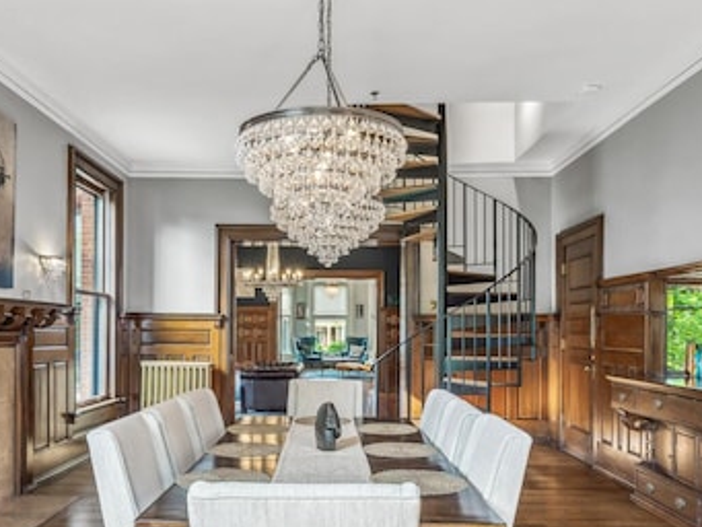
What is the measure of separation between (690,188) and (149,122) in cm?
407

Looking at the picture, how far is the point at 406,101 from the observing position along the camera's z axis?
5.33m

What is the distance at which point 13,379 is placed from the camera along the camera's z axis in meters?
4.66

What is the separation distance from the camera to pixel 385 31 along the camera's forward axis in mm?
4117

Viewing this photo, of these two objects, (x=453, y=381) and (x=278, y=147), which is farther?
(x=453, y=381)

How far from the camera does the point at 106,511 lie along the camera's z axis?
201cm

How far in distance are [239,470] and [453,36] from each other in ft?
9.57

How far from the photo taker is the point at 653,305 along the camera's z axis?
4.88 meters

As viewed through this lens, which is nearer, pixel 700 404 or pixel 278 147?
pixel 278 147

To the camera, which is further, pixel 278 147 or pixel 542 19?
pixel 542 19

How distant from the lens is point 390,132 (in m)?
3.21

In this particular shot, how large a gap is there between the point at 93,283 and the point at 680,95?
5.16 metres

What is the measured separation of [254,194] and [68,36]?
3.27 meters

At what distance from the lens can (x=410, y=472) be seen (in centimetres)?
237

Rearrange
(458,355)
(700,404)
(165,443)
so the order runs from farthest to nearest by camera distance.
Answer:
1. (458,355)
2. (700,404)
3. (165,443)

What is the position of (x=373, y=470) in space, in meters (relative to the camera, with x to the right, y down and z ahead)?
(0.08, 0.76, 2.45)

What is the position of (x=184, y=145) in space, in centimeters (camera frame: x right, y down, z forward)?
(-155, -108, 640)

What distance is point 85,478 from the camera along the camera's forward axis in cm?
519

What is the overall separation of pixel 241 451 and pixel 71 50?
291 centimetres

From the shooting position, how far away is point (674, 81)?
4.80 metres

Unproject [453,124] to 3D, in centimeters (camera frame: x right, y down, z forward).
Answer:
(106, -143, 742)

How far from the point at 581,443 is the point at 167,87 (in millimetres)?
4563

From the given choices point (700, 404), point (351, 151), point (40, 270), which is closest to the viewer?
point (351, 151)
